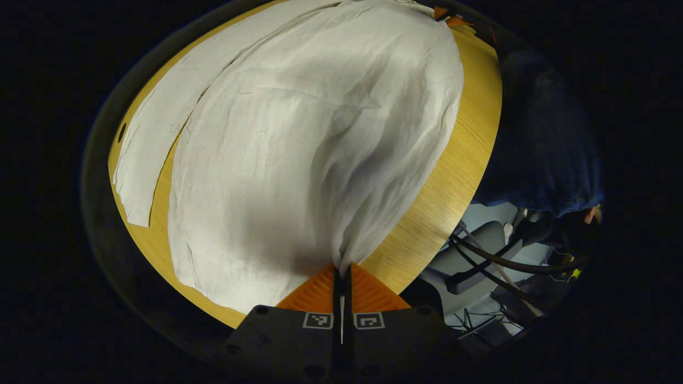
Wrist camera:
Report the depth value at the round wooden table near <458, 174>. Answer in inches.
5.2
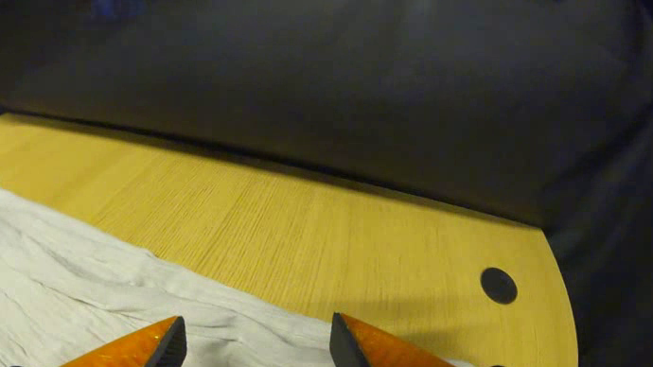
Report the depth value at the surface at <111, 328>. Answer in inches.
5.8
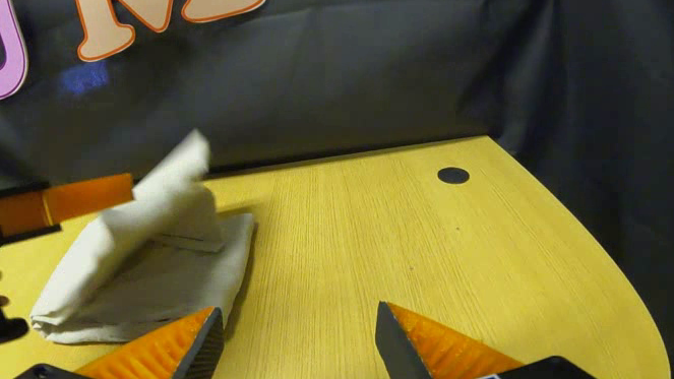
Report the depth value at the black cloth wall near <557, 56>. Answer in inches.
18.1
